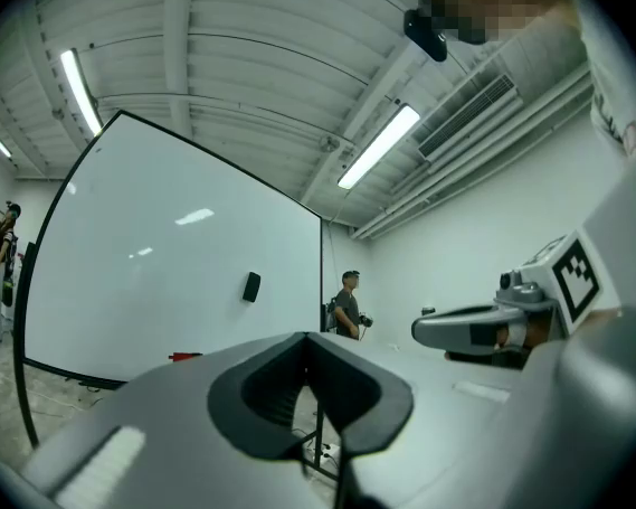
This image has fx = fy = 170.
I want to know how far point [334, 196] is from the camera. I'd say 2.483 metres.
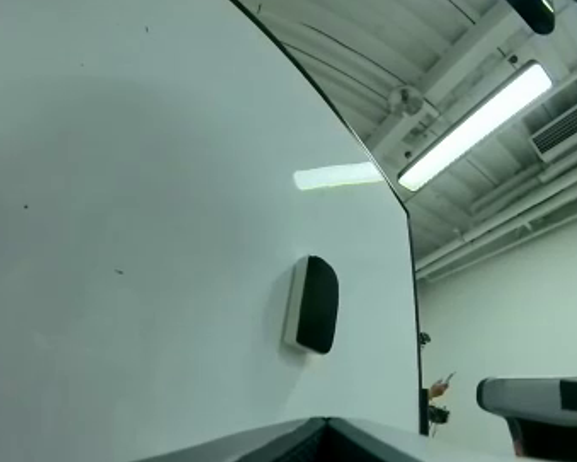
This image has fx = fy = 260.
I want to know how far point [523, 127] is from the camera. I'd say 1.361 metres.
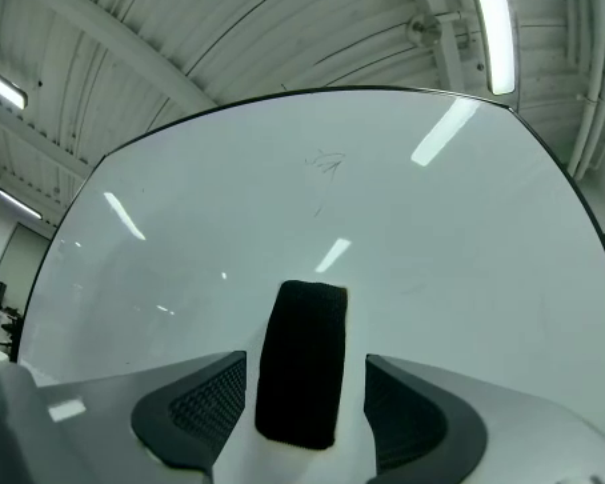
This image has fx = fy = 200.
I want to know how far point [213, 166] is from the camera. I'd say 0.279 metres.
